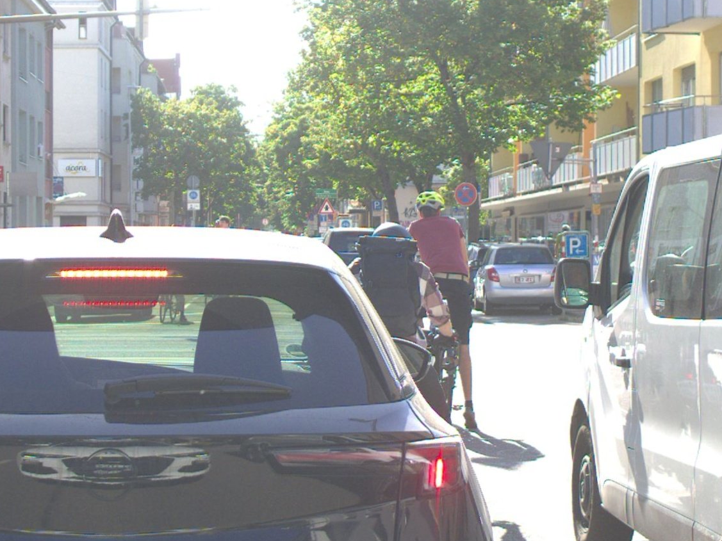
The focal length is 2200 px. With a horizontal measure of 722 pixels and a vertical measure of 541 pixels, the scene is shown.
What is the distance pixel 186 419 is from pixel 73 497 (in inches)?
12.9

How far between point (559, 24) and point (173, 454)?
4951cm

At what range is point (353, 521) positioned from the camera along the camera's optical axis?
189 inches

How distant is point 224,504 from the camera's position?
15.2 ft

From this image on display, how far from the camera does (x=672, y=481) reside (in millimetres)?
8681

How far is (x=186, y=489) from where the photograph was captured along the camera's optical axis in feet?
15.8

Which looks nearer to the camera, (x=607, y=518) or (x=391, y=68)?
(x=607, y=518)

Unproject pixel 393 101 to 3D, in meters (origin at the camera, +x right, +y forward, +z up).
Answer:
(0.87, 59.43, 4.55)

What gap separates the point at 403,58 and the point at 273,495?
50325 mm

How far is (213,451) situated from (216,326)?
404 millimetres

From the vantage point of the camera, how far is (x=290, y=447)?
15.5 ft

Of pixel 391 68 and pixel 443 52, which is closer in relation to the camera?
pixel 443 52

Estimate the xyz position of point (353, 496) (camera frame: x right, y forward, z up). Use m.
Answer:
(-0.02, 4.77, -0.49)

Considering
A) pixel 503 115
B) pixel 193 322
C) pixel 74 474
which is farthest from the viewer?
pixel 503 115

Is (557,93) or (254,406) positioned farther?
(557,93)

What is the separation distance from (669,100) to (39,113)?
26033mm

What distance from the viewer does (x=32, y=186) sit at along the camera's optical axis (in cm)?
7078

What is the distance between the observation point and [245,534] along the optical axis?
4662 millimetres

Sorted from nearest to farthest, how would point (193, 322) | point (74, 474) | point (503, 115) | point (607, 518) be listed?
point (74, 474)
point (193, 322)
point (607, 518)
point (503, 115)

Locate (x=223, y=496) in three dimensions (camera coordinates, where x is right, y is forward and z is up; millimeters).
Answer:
(-294, 4673, -479)

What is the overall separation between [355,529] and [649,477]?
459cm

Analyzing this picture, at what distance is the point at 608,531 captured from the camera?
34.1ft

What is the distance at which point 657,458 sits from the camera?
9095mm
